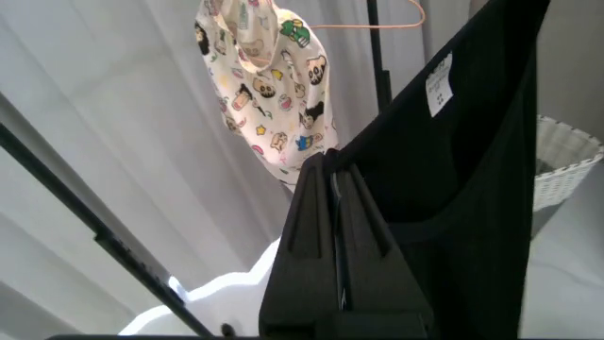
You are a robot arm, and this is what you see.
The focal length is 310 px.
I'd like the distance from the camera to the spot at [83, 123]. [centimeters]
roughly 76.0 centimeters

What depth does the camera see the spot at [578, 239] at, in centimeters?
roughly 106.8 centimeters

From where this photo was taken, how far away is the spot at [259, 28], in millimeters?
roughly 506 millimeters

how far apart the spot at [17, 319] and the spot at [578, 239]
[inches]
roughly 71.3 inches

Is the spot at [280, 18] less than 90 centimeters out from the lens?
yes

